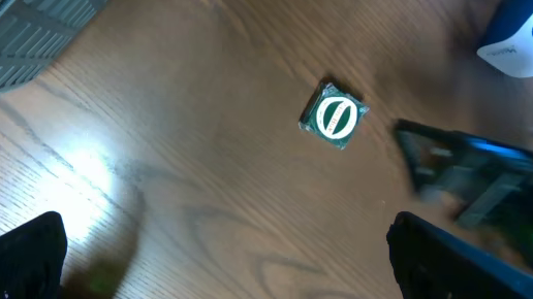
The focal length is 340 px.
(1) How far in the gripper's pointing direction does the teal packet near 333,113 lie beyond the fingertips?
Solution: 30.0 cm ahead.
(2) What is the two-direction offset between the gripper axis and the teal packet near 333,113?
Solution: To center the teal packet near 333,113 on the tool axis, the gripper moves 13.4 cm to the right and 10.9 cm down.
